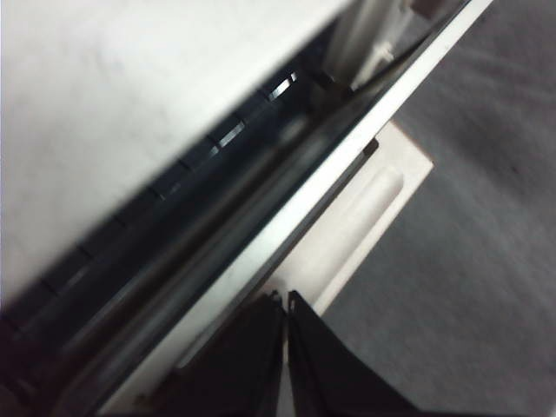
Query: For the point at (x=490, y=16) and the point at (x=528, y=307), how much farther from the camera is the first?
Result: 10.7cm
Query: For the point at (x=73, y=334) and the point at (x=231, y=107), how much farther from the camera is the first?
Result: 4.4cm
Query: For the point at (x=41, y=375) and the point at (x=8, y=171), how much farther from the camera is the first?
Result: 5.6cm
Query: How far apart, point to point, are the point at (x=378, y=19) and the point at (x=41, y=375)?
Result: 19.2cm
Query: I want to know how far the point at (x=378, y=19) is from the camera.
Result: 14.7cm
